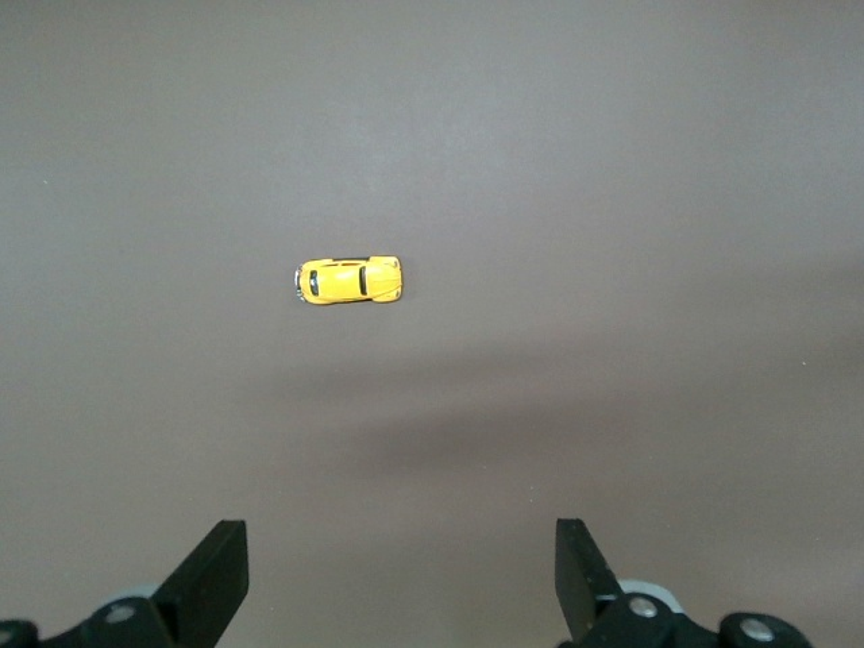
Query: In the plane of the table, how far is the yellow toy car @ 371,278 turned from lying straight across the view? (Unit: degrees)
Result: approx. 1°
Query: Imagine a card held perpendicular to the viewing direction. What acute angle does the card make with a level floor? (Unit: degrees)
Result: approx. 9°
